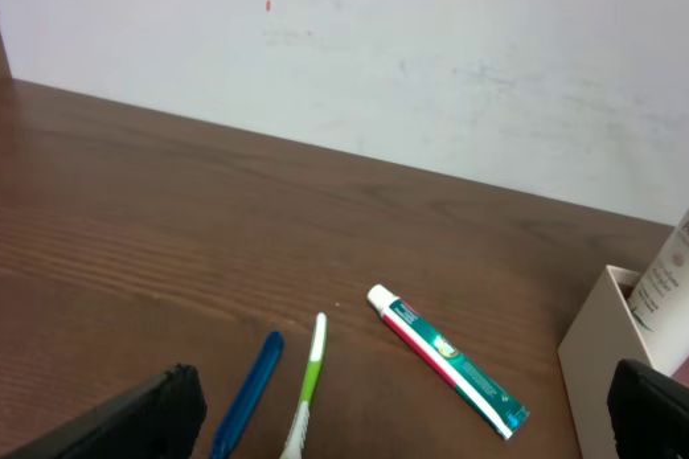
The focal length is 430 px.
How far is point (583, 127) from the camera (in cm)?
56.6
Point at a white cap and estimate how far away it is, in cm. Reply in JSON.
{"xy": [382, 298], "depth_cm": 34.0}
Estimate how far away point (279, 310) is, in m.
0.33
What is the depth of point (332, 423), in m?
0.26
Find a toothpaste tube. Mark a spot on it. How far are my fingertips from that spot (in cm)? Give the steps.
Where the fingertips would meet: pixel (392, 384), depth ≈ 9.5 cm
Toothpaste tube: pixel (496, 405), depth ≈ 28.6 cm
Forward = object depth - fingertip depth = 28.6 - 9.5 = 19.1 cm
Right of the fingertips ≈ 6.8 cm
Down from the fingertips ≈ 8.2 cm
Straight-line distance = √(forward² + right² + down²) = √(19.1² + 6.8² + 8.2²) = 21.9 cm
